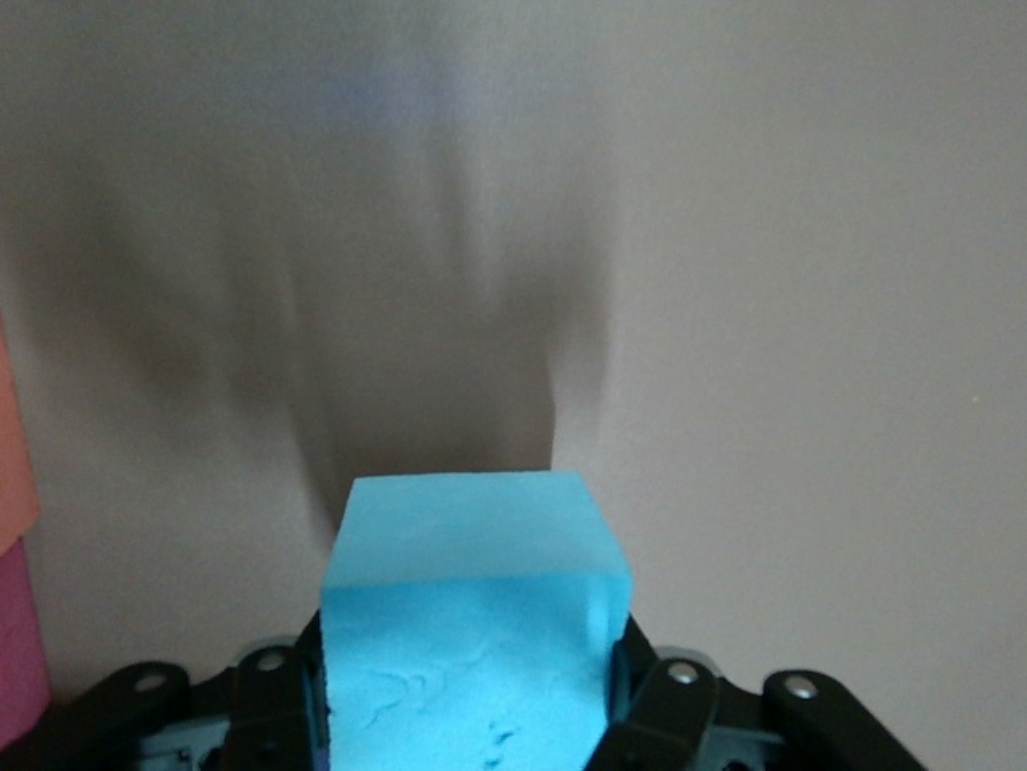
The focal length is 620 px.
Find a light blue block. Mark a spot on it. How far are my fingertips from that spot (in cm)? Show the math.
Where the fingertips would meet: at (479, 627), depth ≈ 16.4 cm
Light blue block: at (475, 595), depth ≈ 11.6 cm
Forward = object depth - fingertip depth = 11.6 - 16.4 = -4.8 cm
Right of the fingertips ≈ 0.2 cm
Down from the fingertips ≈ -2.4 cm
Distance = √(forward² + right² + down²) = √((-4.8)² + 0.2² + (-2.4)²) = 5.4 cm
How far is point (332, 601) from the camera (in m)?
0.113
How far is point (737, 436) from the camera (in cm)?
20.1
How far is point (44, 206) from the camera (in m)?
0.144
